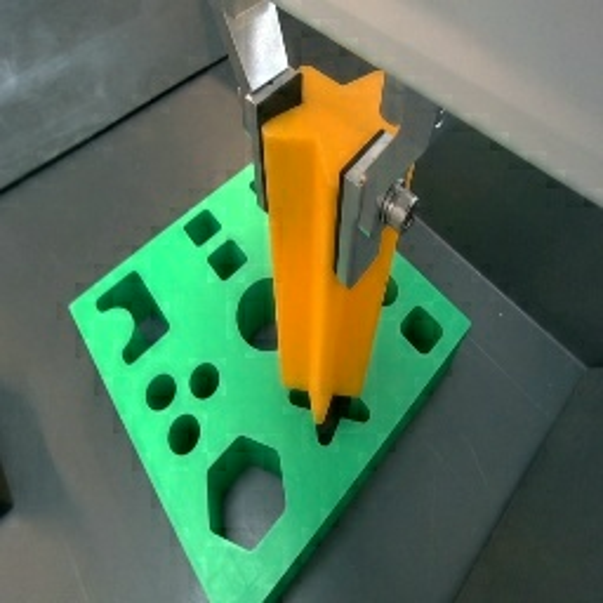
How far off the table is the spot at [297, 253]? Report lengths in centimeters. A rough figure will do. Roughly 17 centimetres.
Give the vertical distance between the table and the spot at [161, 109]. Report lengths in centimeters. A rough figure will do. Roughly 0 centimetres.
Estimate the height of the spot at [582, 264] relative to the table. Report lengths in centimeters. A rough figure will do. Roughly 6 centimetres.
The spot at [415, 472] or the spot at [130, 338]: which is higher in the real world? The spot at [130, 338].
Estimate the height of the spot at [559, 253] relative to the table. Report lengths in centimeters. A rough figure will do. Roughly 6 centimetres.
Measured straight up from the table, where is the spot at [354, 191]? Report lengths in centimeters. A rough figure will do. Roughly 21 centimetres.
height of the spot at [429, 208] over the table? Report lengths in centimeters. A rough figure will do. Roughly 2 centimetres.
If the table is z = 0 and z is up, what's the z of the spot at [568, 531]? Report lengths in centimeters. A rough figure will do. Roughly 4 centimetres.
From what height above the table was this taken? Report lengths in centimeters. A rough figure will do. Roughly 29 centimetres.
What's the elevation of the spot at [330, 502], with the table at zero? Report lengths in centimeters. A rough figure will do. Roughly 5 centimetres.
